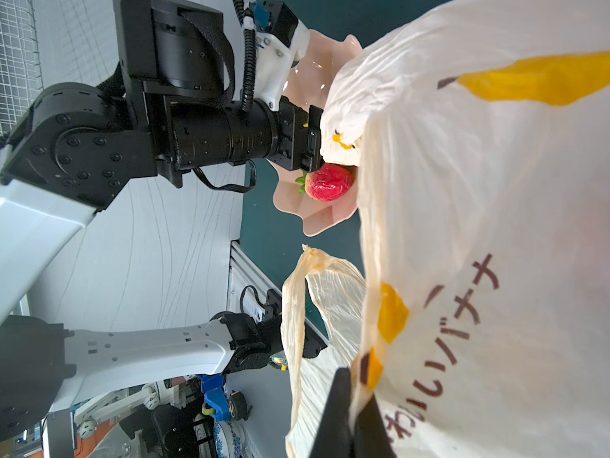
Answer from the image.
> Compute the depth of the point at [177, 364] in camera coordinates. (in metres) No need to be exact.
0.40 metres
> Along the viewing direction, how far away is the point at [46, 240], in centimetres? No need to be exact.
24 centimetres
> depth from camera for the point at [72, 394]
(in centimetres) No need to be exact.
33 centimetres
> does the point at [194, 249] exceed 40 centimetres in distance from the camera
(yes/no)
Yes
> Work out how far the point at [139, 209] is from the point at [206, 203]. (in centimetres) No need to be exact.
14 centimetres
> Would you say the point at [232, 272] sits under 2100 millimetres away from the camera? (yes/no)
Yes
